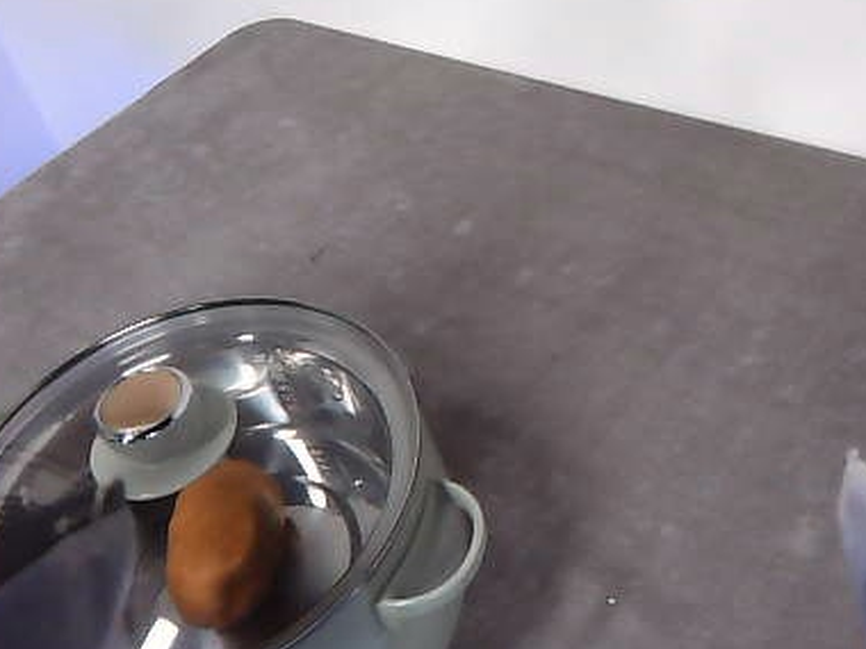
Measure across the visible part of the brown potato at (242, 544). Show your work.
Actual span ~ 5.8 cm
Edge pixels: (169, 544), (283, 544)
Span in pixels = 283 - 169 = 114 px
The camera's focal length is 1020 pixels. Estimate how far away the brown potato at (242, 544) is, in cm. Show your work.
Distance from the camera = focal length * actual span / span in pixels = 1020 * 5.8 / 114 = 51.9 cm
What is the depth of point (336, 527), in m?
0.614
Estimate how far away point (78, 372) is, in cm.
55.1
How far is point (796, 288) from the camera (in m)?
0.718
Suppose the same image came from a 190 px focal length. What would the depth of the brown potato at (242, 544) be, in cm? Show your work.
Distance from the camera = focal length * actual span / span in pixels = 190 * 5.8 / 114 = 9.7 cm
